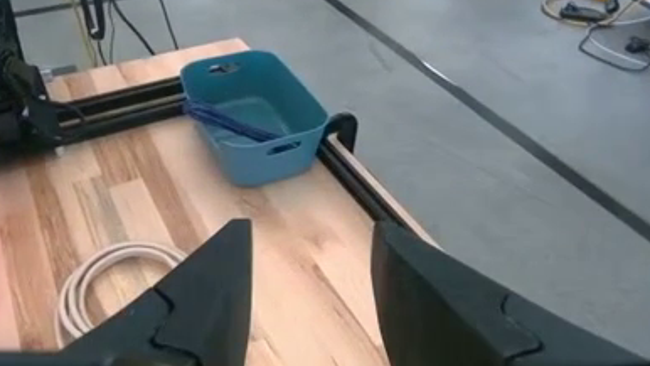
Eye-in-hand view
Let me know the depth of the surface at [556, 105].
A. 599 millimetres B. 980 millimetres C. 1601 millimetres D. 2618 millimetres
D. 2618 millimetres
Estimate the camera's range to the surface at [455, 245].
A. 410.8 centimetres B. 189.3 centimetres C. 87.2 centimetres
B. 189.3 centimetres
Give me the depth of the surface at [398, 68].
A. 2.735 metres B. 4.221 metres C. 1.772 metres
A. 2.735 metres
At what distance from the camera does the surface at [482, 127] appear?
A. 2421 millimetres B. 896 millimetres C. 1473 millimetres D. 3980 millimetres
A. 2421 millimetres
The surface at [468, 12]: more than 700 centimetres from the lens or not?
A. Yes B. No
B. No
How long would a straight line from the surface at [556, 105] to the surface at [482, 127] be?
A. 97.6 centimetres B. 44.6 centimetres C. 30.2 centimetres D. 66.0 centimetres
B. 44.6 centimetres
